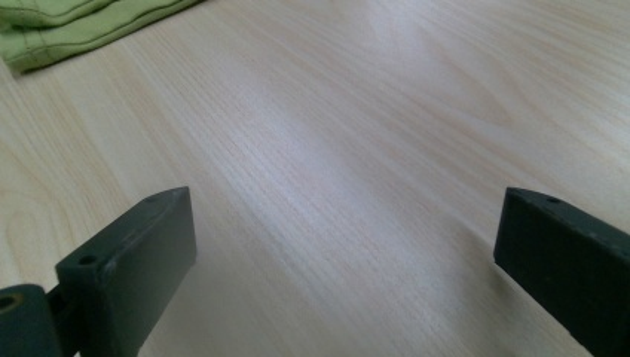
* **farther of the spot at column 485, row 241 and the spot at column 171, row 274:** spot at column 485, row 241
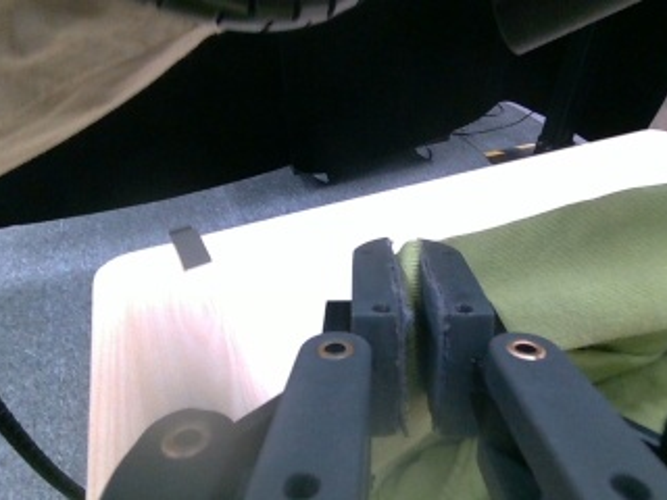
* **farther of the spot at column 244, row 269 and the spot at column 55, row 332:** spot at column 55, row 332
